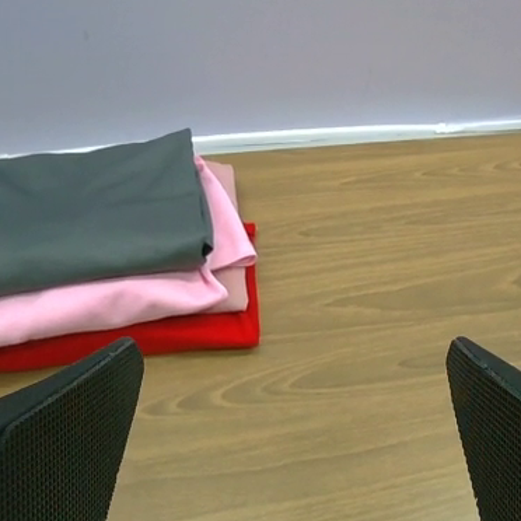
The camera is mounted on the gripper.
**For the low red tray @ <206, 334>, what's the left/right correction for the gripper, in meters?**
Close to 0.08 meters left.

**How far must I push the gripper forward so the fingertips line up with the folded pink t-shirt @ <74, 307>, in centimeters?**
17 centimeters or so.

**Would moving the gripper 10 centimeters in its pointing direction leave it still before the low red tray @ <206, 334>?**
yep

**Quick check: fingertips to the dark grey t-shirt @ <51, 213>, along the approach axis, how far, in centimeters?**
Something like 25 centimeters.

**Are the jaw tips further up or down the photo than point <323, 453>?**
In the photo, the jaw tips appear further up.

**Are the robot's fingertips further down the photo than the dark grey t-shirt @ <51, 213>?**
Yep.

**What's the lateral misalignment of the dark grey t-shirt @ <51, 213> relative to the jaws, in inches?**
Maybe 8 inches left.

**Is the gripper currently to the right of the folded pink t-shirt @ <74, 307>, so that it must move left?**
yep

